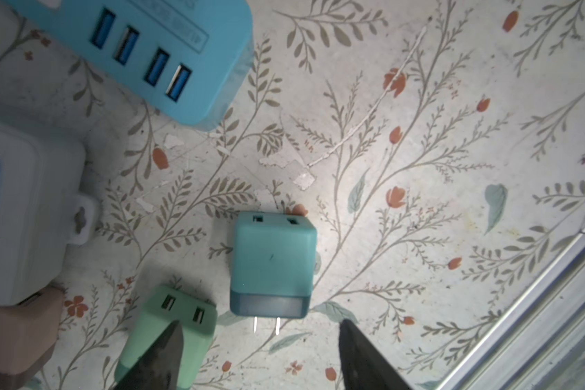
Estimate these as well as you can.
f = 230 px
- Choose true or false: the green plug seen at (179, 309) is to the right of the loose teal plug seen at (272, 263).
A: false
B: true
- A
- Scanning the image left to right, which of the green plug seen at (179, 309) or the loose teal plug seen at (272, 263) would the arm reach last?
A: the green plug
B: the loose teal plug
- B
